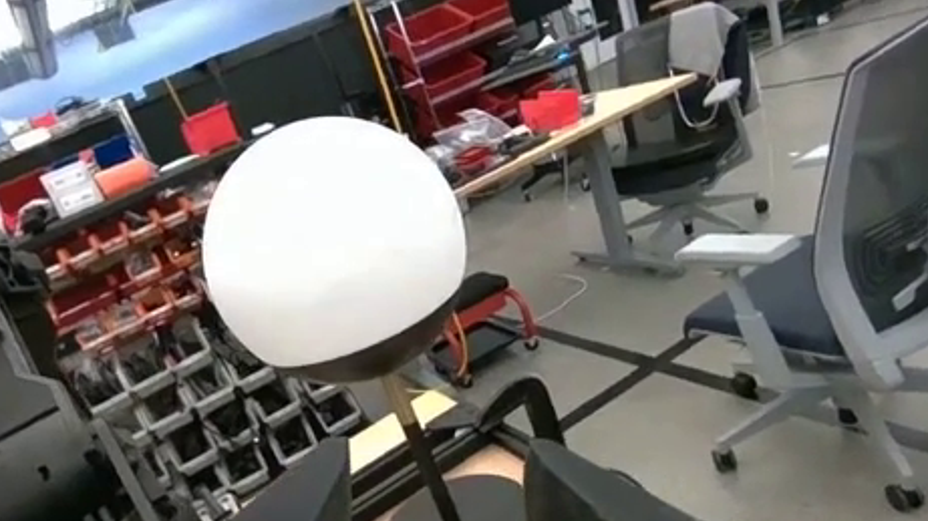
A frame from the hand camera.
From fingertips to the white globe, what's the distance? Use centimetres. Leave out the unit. 33.3
